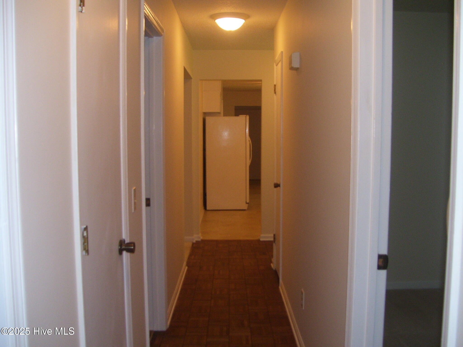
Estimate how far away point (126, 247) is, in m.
2.037
